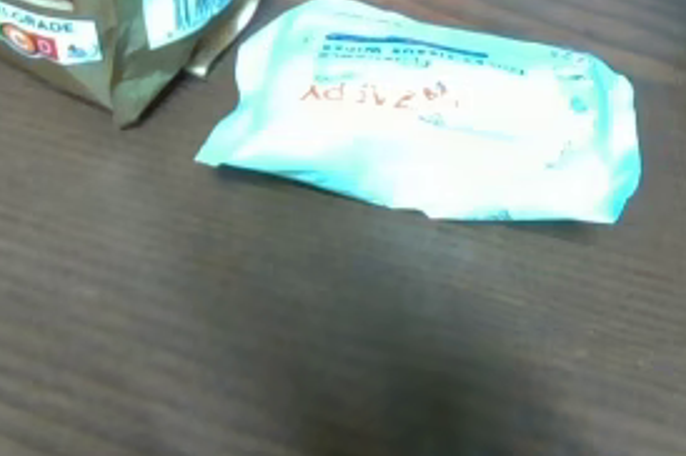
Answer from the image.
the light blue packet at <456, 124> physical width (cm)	5.8
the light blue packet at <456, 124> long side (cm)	12.7
